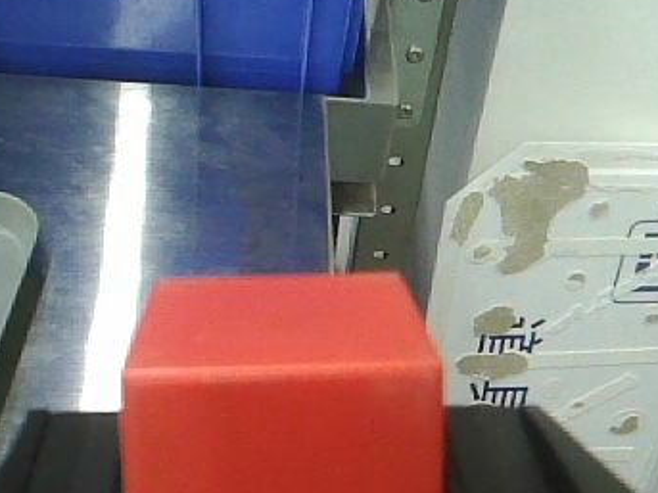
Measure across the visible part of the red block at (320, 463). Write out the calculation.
Physical span ~ 3.3 cm
Edge pixels: (123, 469), (443, 460)
Apparent span = sqrt((443 - 123)**2 + (469 - 460)**2) = 320 px
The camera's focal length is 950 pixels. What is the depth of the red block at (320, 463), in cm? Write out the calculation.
Distance from the camera = focal length * physical span / apparent span = 950 * 3.3 / 320 = 9.8 cm
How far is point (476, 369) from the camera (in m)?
0.978
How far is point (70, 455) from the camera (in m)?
0.104
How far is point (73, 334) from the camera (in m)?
0.397
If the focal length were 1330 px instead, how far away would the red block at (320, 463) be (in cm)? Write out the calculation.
Distance from the camera = focal length * physical span / apparent span = 1330 * 3.3 / 320 = 13.7 cm
